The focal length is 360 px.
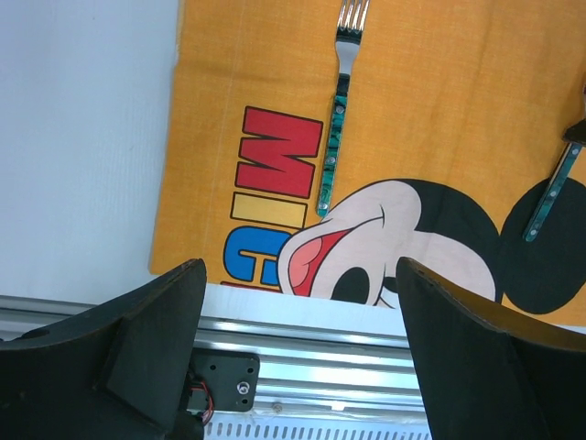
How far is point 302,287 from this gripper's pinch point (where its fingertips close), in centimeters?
23.6

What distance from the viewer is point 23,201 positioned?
0.32m

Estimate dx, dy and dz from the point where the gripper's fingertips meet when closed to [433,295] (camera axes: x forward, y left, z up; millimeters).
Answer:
(-43, -39, -3)

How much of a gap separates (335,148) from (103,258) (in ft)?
0.82

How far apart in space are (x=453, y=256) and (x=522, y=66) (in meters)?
0.20

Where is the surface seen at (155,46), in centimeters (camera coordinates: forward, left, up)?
(30.6, 12.3, 15.0)

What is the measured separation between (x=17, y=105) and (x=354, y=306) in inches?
14.65

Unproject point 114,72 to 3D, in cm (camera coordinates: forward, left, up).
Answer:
(30.7, 15.9, 12.8)

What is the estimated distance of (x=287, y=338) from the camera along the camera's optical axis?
1.305ft

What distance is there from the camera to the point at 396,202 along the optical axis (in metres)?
0.37

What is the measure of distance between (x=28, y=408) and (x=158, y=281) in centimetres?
5.7

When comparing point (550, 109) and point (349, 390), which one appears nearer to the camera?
point (550, 109)

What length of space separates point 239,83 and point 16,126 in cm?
19.8

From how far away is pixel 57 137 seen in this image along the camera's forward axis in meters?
0.31

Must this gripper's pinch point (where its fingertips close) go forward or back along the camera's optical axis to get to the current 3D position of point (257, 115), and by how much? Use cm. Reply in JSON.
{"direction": "forward", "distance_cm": 18.0}

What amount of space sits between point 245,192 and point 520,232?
1.009ft

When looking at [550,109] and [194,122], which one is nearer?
[194,122]

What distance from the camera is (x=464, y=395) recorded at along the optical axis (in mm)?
86

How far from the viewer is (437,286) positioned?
4.20 inches

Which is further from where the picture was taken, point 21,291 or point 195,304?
point 21,291

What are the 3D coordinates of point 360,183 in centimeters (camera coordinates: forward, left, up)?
(36.0, -6.3, 3.7)

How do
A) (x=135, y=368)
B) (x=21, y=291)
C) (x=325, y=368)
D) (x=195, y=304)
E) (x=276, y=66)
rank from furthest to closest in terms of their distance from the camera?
(x=325, y=368) → (x=21, y=291) → (x=276, y=66) → (x=195, y=304) → (x=135, y=368)

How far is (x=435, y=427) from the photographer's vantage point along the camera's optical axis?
10.6cm

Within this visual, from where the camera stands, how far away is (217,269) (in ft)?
1.19

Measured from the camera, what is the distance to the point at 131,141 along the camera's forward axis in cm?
32.3

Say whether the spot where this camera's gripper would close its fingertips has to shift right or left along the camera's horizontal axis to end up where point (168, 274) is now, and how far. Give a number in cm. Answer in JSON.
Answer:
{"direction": "left", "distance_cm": 4.5}

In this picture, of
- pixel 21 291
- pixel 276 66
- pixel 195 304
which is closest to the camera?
pixel 195 304
